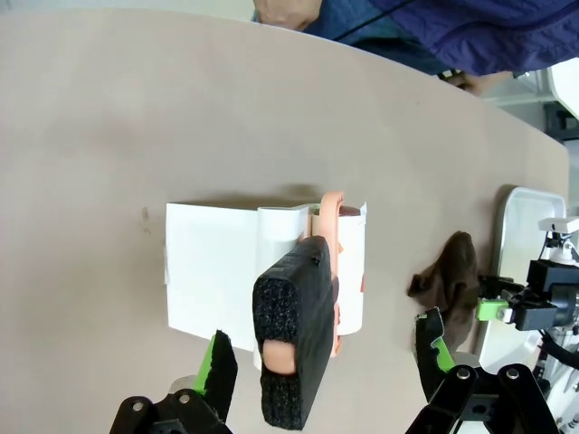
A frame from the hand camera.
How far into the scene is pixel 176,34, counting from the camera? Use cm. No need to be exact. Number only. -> 23
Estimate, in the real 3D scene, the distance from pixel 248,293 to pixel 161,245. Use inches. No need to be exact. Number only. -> 3
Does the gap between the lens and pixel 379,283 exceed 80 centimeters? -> No
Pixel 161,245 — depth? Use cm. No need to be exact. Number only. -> 25
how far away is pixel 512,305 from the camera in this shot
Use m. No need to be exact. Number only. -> 0.32
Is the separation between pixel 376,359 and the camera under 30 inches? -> Yes
